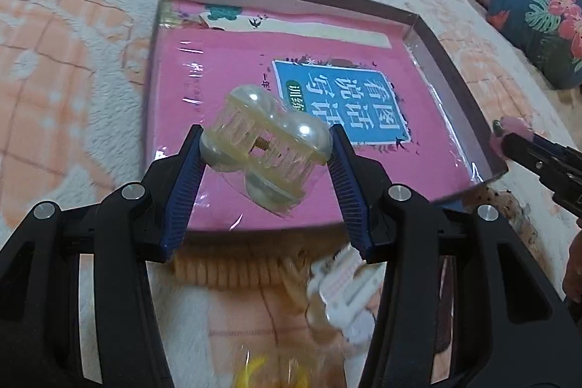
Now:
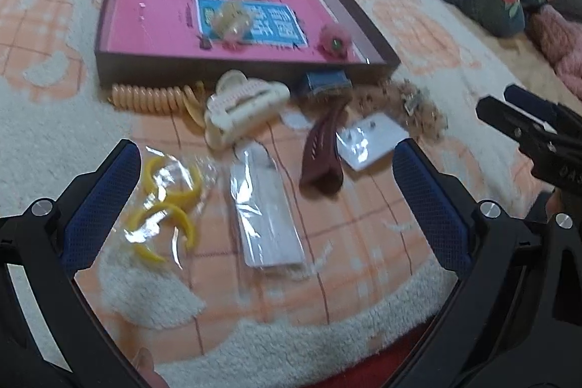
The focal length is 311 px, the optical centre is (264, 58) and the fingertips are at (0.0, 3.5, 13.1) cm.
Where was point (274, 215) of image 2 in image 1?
out of view
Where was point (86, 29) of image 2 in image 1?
[117, 124]
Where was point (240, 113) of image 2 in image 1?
[360, 298]
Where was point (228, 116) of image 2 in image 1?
[348, 308]
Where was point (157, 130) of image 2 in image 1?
[245, 316]
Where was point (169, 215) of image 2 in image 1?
out of view
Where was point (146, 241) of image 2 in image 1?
out of view
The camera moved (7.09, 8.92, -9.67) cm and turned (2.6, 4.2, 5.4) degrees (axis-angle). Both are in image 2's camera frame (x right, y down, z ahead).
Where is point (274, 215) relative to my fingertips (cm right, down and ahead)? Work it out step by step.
Same point in image 1: out of view, so can't triangulate
Depth by eye: about 17.3 cm
Right of the camera: about 0.6 cm
Down from the camera: about 9.6 cm
Offset = (right, down, depth) - fingertips = (0.6, 9.6, 17.3) - (0.0, 3.5, 13.1) = (0.6, 6.1, 4.2) cm
Between the fingers? no
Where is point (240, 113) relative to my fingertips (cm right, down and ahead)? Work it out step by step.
Same point in image 1: (360, 298)
Lens distortion: too large to triangulate
Depth by eye: about 21.7 cm
Right of the camera = (x - centre x) * depth / focal length = (240 - 264) * 21.7 / 311 = -1.7 cm
Down from the camera = (y - centre y) * depth / focal length = (113 - 58) * 21.7 / 311 = 3.8 cm
Offset = (right, down, depth) - fingertips = (-1.7, 3.8, 21.7) - (0.0, 3.5, 13.1) = (-1.7, 0.3, 8.6) cm
Between the fingers? no
